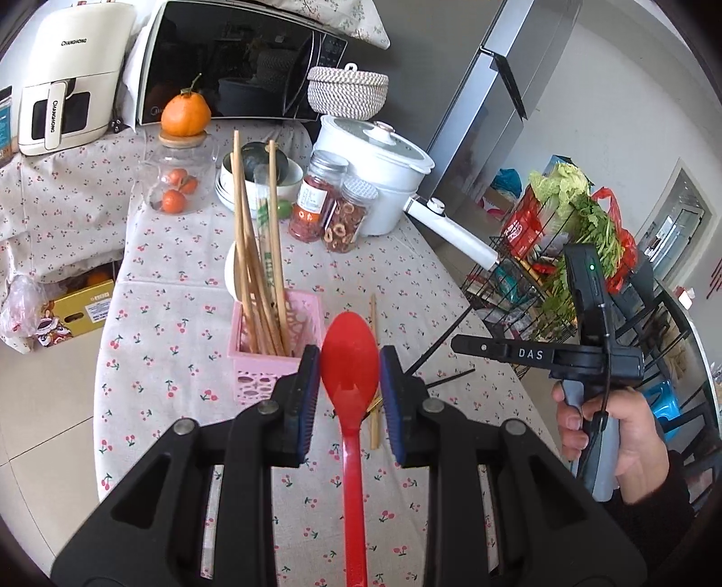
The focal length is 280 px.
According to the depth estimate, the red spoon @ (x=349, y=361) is 120mm from the camera.
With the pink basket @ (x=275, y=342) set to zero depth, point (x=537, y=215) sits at 246mm.
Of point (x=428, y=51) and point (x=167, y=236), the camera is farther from point (x=428, y=51).
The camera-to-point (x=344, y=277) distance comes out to 434mm.
